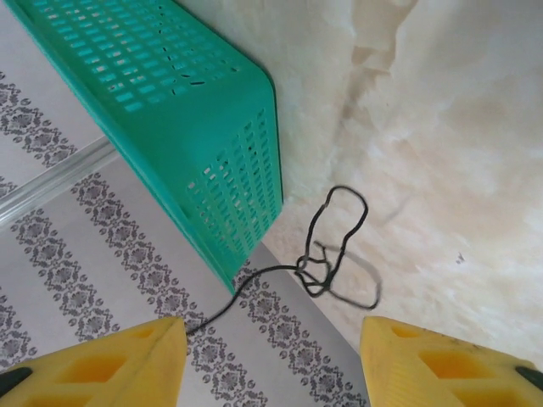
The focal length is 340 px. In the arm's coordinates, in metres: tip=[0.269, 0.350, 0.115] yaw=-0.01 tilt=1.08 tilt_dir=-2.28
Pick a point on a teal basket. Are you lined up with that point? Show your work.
Teal basket: pixel (196, 110)
Spot straight below the gripper: (496, 129)
Error right in the picture ≈ -0.118 m
Error up in the picture ≈ -0.053 m (measured in the arm's xy plane; from this camera angle, the point appears above the landing spot)
Picture right, in the arm's axes = (cos(yaw), sin(yaw)) = (cos(-0.01), sin(-0.01)) = (1.000, -0.010)
Picture up, in the arm's axes = (-sin(yaw), cos(yaw)) = (0.010, 1.000)
Move = error right · picture right + error up · picture up = -0.118 · (1.000, -0.010) + (-0.053) · (0.010, 1.000) = (-0.119, -0.052) m
Target = tip + move = (0.269, 0.350) + (-0.119, -0.052) = (0.150, 0.298) m
Length of the move = √((-0.119)² + (-0.052)²) = 0.130 m
Lined up (within 0.02 m)? 0.130 ≥ 0.02, so no
